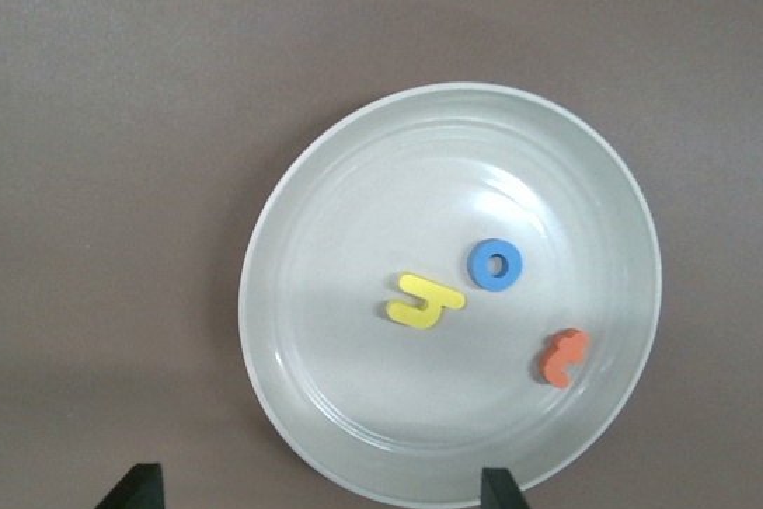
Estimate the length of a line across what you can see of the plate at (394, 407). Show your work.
Real span ≈ 19.7 cm
Opposite edges: (246, 360), (654, 228)
Span in pixels = √((654 − 246)² + (360 − 228)²) = 429 px
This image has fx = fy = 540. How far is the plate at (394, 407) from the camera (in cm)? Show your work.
Distance = focal length × real span / span in pixels = 540 × 19.7 / 429 = 24.8 cm
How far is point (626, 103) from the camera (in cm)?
26.6
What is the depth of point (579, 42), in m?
0.258
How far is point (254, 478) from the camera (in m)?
0.277
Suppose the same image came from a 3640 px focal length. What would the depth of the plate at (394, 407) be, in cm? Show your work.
Distance = focal length × real span / span in pixels = 3640 × 19.7 / 429 = 167.2 cm
